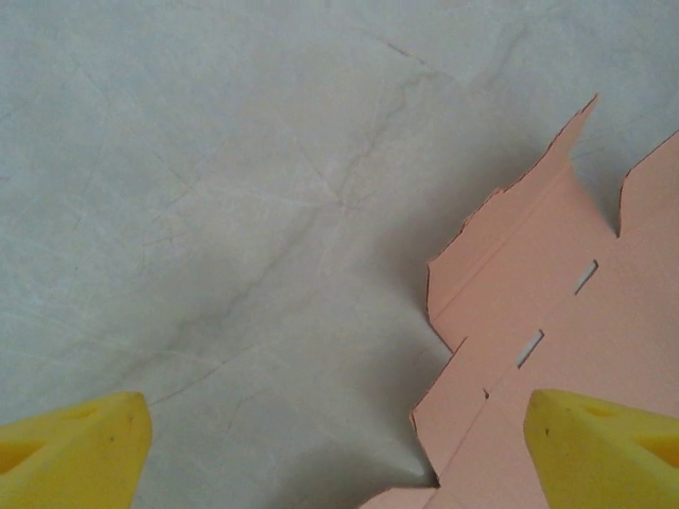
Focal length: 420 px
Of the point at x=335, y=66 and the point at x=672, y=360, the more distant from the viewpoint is the point at x=672, y=360.
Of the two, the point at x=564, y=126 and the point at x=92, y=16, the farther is the point at x=564, y=126.
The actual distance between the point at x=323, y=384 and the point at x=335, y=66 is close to 4.7 inches.
